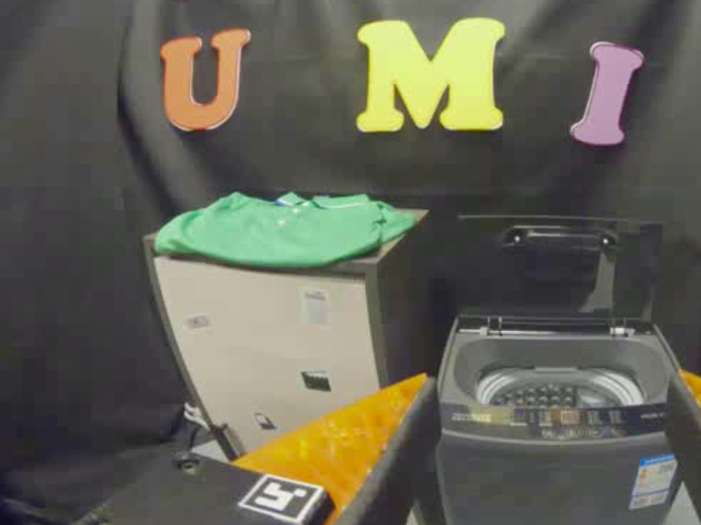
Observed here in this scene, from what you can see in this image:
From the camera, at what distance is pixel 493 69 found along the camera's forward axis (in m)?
1.028

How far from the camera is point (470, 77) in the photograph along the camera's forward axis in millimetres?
1054

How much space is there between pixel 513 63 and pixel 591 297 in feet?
2.289

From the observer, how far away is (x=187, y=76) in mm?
1250

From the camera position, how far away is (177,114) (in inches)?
51.21

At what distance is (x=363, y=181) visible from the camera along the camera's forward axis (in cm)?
124.8

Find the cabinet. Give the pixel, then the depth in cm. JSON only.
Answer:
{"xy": [277, 341], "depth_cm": 63.7}

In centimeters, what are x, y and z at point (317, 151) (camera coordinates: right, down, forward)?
(-10.4, -33.6, 124.8)

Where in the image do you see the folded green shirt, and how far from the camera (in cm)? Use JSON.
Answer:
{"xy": [284, 228], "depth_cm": 63.3}

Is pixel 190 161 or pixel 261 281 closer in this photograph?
pixel 261 281

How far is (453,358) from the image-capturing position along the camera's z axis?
79.2cm

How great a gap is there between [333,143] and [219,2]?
2.103 ft

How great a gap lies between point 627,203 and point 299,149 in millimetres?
922

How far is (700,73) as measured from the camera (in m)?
0.807

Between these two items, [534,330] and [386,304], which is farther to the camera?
[534,330]

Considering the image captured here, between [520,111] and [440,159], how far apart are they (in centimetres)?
25.2

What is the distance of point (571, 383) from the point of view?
813 millimetres

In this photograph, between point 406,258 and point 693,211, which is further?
point 693,211

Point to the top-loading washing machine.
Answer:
(554, 457)

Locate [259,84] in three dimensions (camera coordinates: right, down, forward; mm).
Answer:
(-307, -544, 1222)
